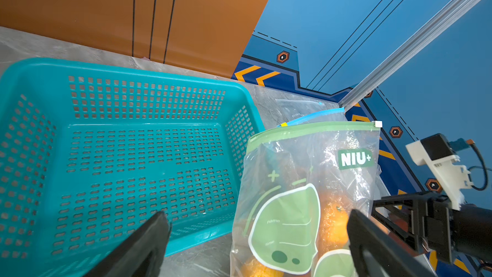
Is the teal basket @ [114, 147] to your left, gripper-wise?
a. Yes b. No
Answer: a
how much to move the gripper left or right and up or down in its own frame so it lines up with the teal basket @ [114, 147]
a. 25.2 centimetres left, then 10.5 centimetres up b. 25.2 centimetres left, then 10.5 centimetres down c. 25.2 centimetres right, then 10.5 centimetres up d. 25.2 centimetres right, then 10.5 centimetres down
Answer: b
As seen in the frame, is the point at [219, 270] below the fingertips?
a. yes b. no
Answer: a
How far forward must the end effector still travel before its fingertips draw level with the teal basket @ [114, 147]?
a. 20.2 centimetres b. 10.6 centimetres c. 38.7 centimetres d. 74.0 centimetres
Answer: a
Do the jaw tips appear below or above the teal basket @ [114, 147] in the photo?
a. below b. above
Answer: a
